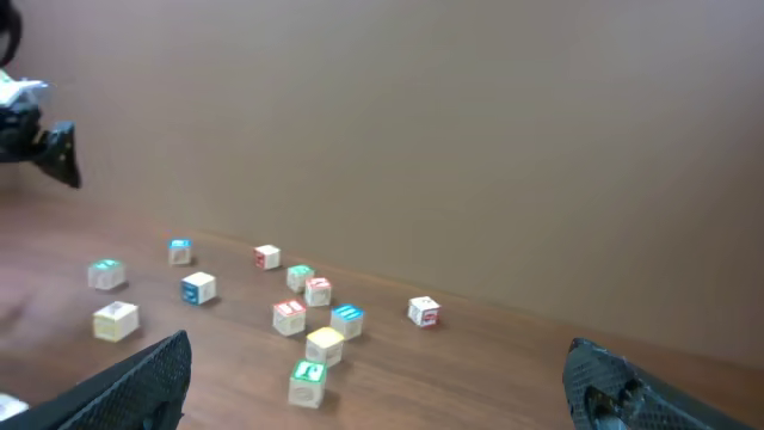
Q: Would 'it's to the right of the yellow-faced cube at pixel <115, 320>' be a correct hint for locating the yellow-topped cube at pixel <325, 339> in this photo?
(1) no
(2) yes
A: 2
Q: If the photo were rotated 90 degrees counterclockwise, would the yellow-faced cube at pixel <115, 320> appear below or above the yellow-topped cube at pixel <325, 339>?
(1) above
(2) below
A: 2
